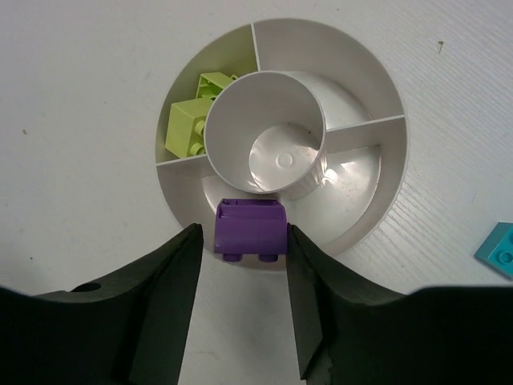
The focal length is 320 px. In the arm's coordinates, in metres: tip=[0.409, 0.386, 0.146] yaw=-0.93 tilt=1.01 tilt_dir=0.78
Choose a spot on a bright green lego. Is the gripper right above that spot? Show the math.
Bright green lego: pixel (187, 115)
Where the gripper would land: (243, 232)
Gap right in the image ≈ -0.041 m
Gap up in the image ≈ 0.069 m
Image right, in the arm's axes = (cos(yaw), sin(yaw)) = (cos(-0.93), sin(-0.93)) = (0.598, -0.802)
Image up, in the arm's axes = (-sin(yaw), cos(yaw)) = (0.802, 0.598)
Move = gap right · image right + gap up · image up = -0.041 · (0.598, -0.802) + 0.069 · (0.802, 0.598) = (0.031, 0.074) m
New position = tip + move = (0.409, 0.386) + (0.031, 0.074) = (0.440, 0.460) m
Length of the move = √(0.031² + 0.074²) = 0.080 m
Lined up (within 0.02 m)? 0.080 ≥ 0.02, so no
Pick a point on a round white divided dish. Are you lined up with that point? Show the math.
Round white divided dish: pixel (345, 90)
Where the gripper would land: (243, 232)
Gap right in the image ≈ 0.053 m
Gap up in the image ≈ 0.100 m
Image right, in the arm's axes = (cos(yaw), sin(yaw)) = (cos(-0.93), sin(-0.93)) = (0.598, -0.802)
Image up, in the arm's axes = (-sin(yaw), cos(yaw)) = (0.802, 0.598)
Move = gap right · image right + gap up · image up = 0.053 · (0.598, -0.802) + 0.100 · (0.802, 0.598) = (0.112, 0.017) m
New position = tip + move = (0.409, 0.386) + (0.112, 0.017) = (0.521, 0.403) m
Length of the move = √(0.112² + 0.017²) = 0.113 m
Lined up (within 0.02 m)? 0.113 ≥ 0.02, so no
